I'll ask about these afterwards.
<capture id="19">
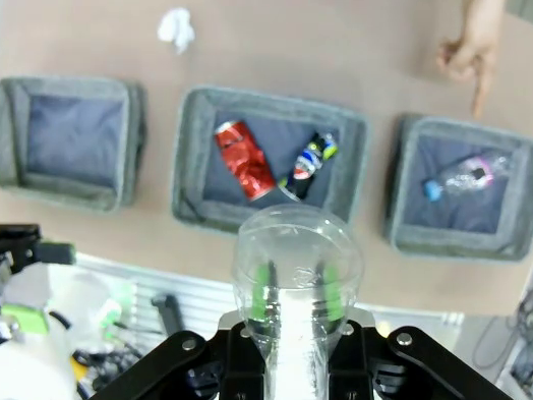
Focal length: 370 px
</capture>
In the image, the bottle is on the right.
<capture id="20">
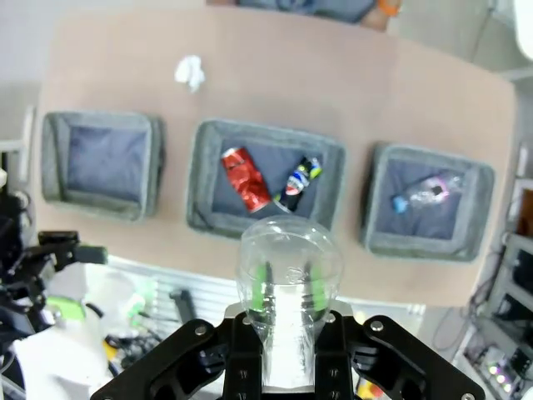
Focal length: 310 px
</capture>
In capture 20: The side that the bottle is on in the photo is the right.
